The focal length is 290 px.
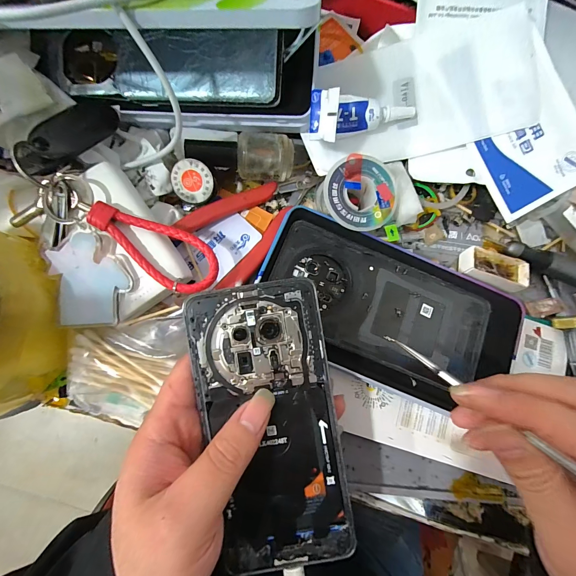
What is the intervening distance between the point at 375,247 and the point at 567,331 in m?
0.16

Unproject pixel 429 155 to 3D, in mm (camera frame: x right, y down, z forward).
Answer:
(113, -105, 232)

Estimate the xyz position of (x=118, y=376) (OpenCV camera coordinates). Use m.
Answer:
(-0.109, 0.057, 0.188)

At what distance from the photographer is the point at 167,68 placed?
201mm

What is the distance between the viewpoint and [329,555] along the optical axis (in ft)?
0.54

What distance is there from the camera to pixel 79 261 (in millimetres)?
185

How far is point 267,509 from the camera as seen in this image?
0.533 feet

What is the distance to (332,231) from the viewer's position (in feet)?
0.70

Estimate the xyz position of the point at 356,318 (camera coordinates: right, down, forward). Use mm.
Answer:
(47, 21, 203)

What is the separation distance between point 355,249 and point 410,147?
3.79 inches

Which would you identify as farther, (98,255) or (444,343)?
(444,343)

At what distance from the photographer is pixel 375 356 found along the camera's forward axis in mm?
201

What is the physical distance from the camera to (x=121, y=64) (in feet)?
0.67

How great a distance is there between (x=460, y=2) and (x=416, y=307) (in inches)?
9.12

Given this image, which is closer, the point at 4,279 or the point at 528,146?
the point at 4,279

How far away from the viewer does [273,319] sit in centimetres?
16.2

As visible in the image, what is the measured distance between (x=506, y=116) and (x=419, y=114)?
6.4 cm

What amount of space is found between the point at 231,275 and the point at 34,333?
0.392ft

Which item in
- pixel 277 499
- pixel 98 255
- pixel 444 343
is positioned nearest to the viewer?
pixel 277 499

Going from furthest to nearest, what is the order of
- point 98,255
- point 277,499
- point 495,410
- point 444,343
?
point 444,343 → point 98,255 → point 277,499 → point 495,410

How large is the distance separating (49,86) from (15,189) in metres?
0.08

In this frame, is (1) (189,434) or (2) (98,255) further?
(2) (98,255)

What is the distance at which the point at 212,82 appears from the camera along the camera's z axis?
0.655ft
